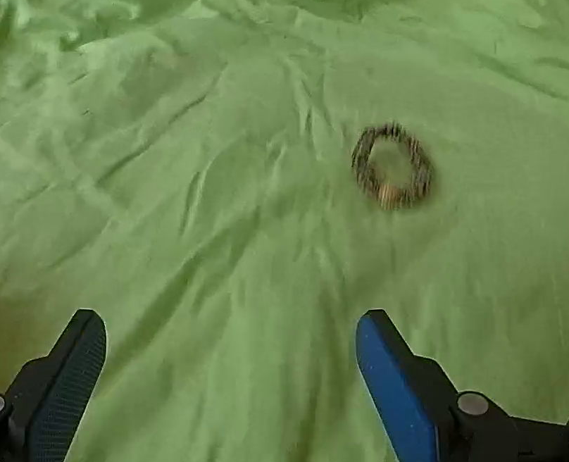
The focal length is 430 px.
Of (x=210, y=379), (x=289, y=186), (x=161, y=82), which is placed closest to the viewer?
(x=210, y=379)

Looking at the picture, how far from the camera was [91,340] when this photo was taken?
0.10 m

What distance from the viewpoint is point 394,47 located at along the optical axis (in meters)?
0.39

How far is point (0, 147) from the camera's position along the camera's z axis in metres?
0.28

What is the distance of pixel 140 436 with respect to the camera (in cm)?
16.8

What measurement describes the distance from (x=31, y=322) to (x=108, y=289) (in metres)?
0.05

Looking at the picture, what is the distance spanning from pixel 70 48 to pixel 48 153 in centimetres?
16.2

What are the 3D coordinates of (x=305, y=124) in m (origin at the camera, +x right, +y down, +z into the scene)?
(0.016, -0.077, 0.309)

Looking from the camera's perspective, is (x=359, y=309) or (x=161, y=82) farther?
(x=161, y=82)

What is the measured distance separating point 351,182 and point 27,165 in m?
0.23

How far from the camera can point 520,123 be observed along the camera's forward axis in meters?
0.33

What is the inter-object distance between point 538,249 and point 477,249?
47mm

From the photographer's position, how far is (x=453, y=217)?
0.865 feet

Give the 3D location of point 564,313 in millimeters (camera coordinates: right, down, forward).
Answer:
(170, 51, 219)

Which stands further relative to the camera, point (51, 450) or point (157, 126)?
point (157, 126)

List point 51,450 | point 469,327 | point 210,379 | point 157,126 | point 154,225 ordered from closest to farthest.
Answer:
1. point 51,450
2. point 210,379
3. point 469,327
4. point 154,225
5. point 157,126

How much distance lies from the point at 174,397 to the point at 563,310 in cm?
22.3

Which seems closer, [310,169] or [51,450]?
[51,450]

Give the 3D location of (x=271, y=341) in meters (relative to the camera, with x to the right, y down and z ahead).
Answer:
(-0.005, 0.052, 0.200)

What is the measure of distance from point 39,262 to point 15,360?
0.06 m

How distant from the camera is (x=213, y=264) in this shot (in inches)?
8.96

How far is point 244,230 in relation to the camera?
24.3 cm

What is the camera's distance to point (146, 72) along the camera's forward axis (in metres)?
0.33
